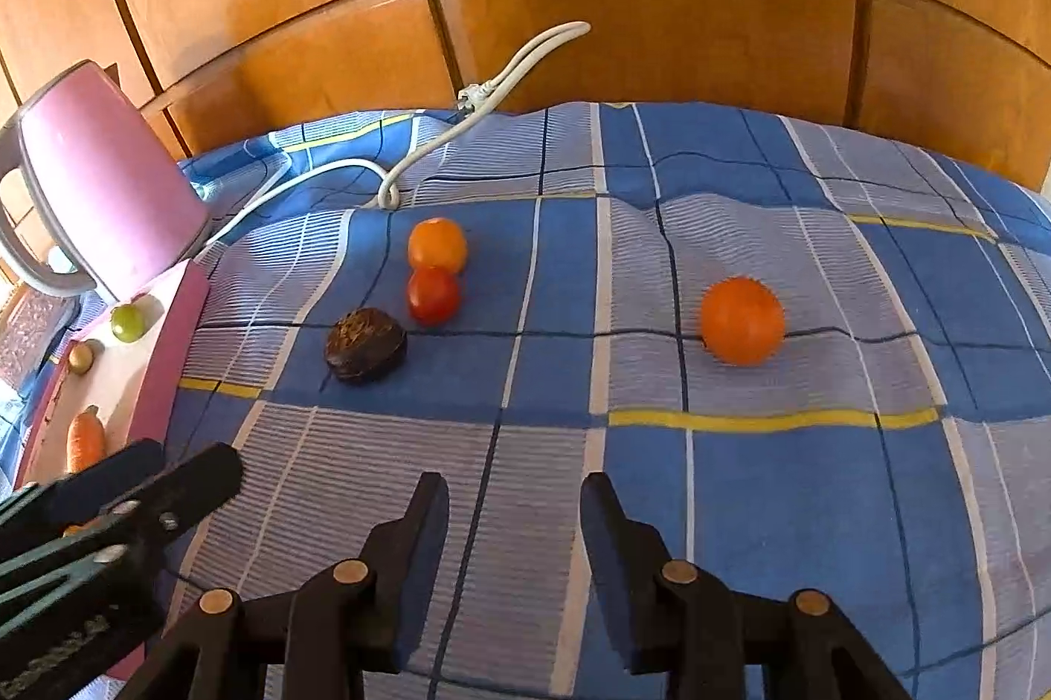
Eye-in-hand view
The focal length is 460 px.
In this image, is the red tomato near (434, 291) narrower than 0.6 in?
no
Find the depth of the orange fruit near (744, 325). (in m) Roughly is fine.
0.17 m
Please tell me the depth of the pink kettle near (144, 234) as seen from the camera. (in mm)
291 mm
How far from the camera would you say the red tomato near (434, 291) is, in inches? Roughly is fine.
9 in
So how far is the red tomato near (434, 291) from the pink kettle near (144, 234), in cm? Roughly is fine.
30 cm
